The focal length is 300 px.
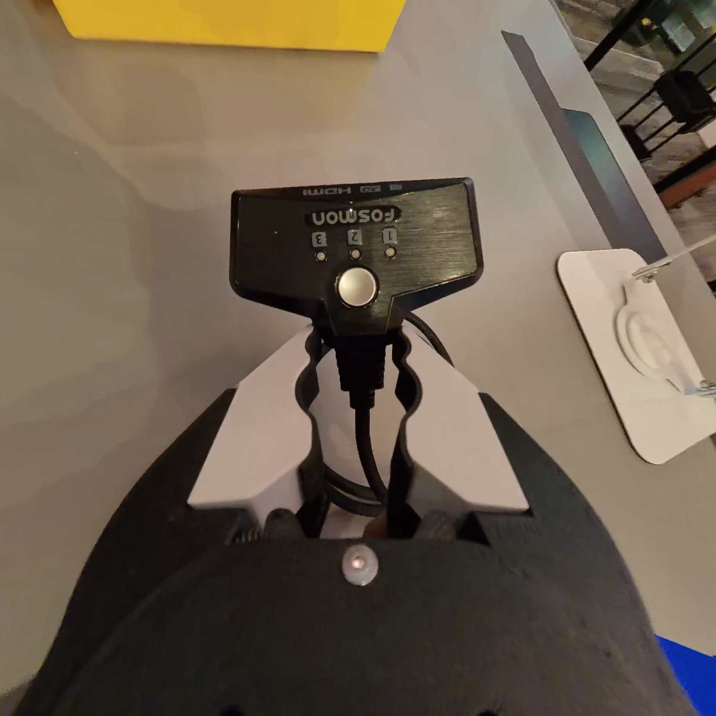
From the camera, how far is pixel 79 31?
199 millimetres

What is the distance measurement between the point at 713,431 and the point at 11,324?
23.53 inches

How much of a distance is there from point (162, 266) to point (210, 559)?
18.8cm

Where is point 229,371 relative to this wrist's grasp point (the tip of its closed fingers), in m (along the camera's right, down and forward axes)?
(-0.078, 0.023, 0.029)

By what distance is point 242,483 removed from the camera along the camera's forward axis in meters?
0.07

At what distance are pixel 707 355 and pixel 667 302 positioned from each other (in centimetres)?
8.3

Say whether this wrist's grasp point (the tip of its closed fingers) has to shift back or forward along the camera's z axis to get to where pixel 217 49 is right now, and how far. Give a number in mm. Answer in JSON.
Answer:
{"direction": "forward", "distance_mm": 90}

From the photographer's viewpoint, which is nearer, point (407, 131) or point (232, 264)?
point (232, 264)

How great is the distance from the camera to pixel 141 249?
18.3 centimetres

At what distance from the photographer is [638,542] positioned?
0.832 ft

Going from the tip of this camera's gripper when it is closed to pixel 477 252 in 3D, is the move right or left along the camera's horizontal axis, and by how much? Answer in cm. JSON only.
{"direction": "right", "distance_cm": 4.6}

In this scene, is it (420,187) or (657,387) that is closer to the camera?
(420,187)

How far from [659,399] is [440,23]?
1.667ft

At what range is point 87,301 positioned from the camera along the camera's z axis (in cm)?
16.6

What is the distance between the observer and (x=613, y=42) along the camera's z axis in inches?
48.31

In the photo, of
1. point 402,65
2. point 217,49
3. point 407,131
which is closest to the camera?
point 217,49

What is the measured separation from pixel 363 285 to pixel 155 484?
0.09m

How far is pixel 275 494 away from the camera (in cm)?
6.5

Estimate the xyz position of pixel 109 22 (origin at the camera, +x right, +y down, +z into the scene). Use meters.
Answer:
(-0.166, -0.225, 0.201)

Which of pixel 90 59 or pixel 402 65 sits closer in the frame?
pixel 90 59

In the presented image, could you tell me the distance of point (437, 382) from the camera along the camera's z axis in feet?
0.32

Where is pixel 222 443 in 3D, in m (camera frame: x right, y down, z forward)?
(-0.034, 0.021, 0.075)

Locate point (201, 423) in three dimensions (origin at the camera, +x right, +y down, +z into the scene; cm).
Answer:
(-4.2, 1.8, 8.1)

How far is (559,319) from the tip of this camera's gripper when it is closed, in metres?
0.25

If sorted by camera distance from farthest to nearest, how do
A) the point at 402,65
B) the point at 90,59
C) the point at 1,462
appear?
the point at 402,65 → the point at 90,59 → the point at 1,462

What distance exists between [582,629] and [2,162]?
30.4 centimetres

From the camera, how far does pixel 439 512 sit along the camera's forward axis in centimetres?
6.6
